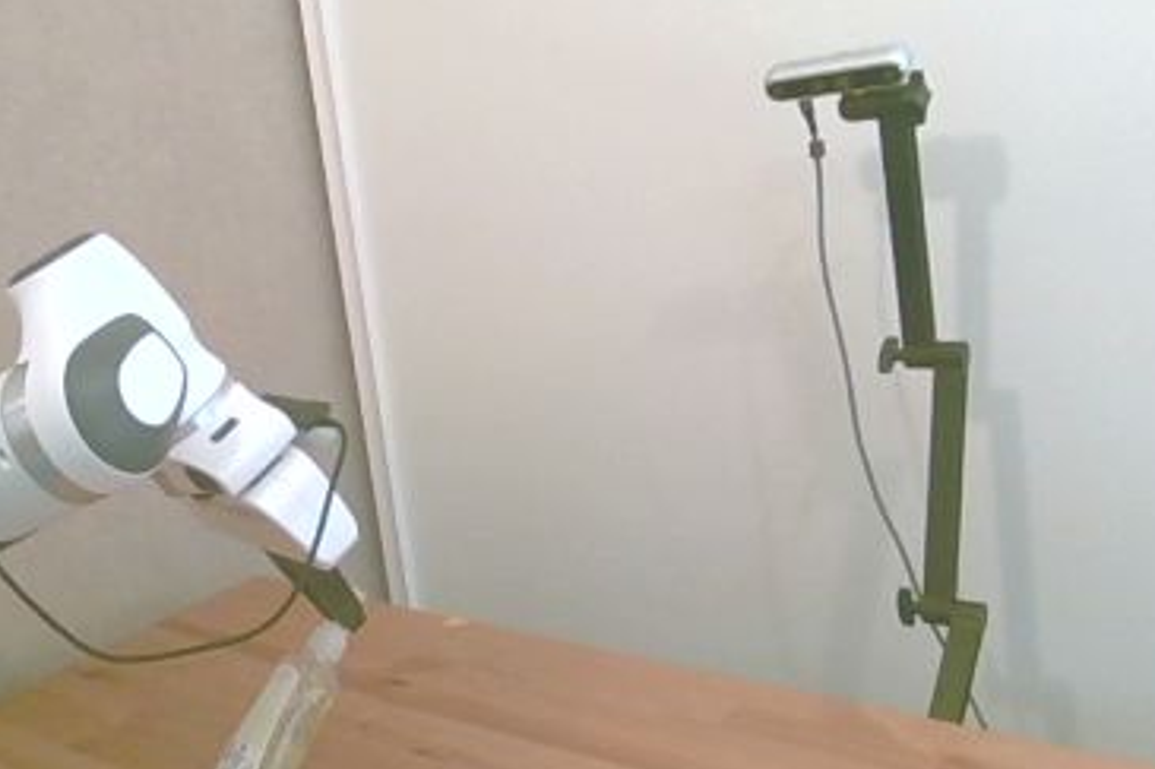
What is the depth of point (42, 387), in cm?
71.4
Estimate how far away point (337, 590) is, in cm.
91.9
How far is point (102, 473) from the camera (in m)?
0.72
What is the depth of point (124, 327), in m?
0.75
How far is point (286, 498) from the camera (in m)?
0.80
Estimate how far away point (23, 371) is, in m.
0.73
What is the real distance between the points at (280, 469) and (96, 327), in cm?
14.7
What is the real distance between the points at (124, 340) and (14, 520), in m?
0.13
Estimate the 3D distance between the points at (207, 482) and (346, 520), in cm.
9.3
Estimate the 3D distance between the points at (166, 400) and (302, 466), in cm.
10.4
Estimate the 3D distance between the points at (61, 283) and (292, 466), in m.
0.18
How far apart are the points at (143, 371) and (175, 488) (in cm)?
12.6
